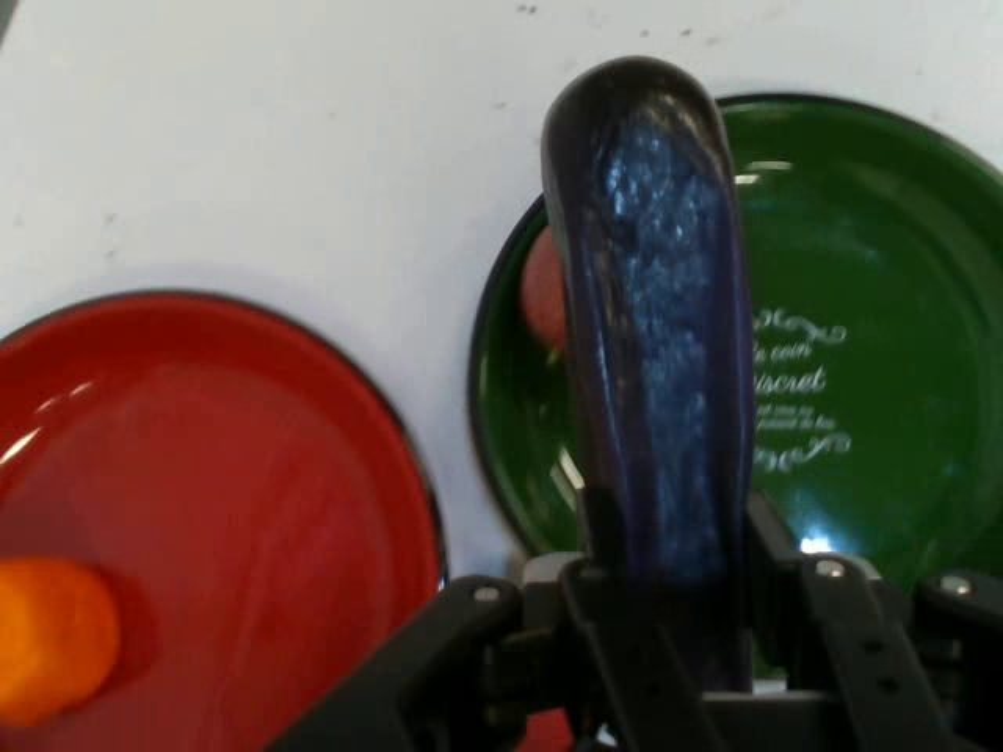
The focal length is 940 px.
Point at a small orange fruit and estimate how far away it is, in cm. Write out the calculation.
Location: (52, 639)
Opposite edges: (60, 560), (60, 712)
Span in pixels = 712 − 560 = 152 px
Actual span ≈ 5.8 cm
Distance = focal length × actual span ÷ span in pixels = 940 × 5.8 ÷ 152 = 35.9 cm
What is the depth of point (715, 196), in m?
0.165
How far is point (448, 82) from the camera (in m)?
0.430
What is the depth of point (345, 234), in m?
0.420
